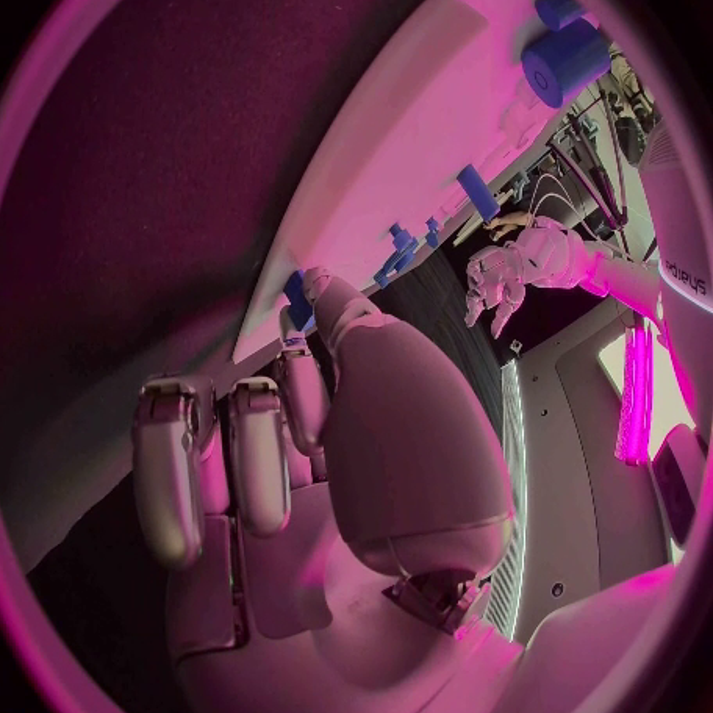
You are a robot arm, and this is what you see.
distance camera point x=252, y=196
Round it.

0.06 metres

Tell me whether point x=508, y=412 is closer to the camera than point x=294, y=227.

no

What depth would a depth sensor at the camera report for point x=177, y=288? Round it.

0.06 metres

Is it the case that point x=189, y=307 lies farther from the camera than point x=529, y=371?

no

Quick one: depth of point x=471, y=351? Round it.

1.98 metres

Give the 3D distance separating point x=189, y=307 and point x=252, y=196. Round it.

0.05 metres

